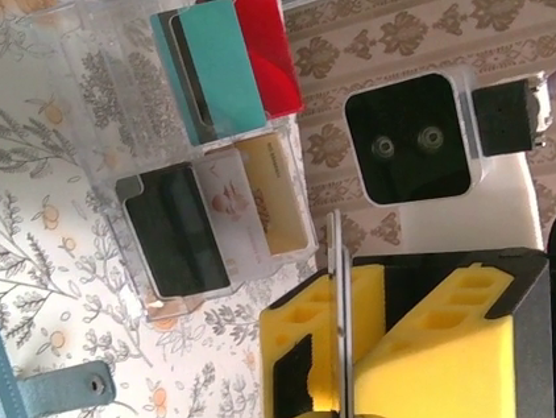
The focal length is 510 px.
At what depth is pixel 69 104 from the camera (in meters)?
0.330

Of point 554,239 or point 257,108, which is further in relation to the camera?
point 257,108

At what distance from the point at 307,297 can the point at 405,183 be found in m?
0.056

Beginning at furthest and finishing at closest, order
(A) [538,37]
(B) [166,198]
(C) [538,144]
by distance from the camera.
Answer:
1. (A) [538,37]
2. (B) [166,198]
3. (C) [538,144]

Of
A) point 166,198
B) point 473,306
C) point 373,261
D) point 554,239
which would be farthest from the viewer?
point 166,198

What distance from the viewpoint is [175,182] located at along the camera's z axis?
0.338 meters

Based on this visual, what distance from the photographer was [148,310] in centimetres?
35.4

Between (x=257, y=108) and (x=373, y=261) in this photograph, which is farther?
(x=257, y=108)

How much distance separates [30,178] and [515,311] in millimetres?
264

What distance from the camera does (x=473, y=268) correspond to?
14.1 cm

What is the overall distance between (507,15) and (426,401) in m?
0.733

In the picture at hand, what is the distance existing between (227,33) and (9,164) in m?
0.155

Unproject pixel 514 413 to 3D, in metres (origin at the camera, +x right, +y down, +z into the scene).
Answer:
(0.051, 0.044, 0.103)

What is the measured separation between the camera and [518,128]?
0.159m

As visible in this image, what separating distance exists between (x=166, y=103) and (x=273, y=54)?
108 millimetres

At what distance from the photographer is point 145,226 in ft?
1.117

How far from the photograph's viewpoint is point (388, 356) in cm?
10.4

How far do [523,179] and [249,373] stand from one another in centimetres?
35.7

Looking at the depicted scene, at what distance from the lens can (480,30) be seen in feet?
2.338

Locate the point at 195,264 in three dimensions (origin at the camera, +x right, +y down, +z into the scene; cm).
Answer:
(-5.4, 3.7, 35.0)

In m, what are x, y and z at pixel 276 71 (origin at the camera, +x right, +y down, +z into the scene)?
(0.000, -0.095, 0.370)

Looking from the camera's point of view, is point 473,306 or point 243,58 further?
point 243,58

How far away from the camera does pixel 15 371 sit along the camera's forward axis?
257mm
